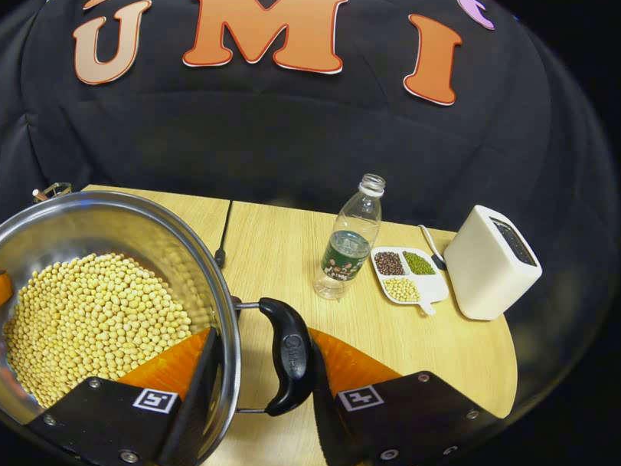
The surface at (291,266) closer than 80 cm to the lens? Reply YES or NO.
YES
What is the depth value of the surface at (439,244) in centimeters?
60.3
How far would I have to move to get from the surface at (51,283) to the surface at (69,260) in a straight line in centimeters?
3.5
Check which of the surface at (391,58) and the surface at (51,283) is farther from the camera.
surface at (391,58)
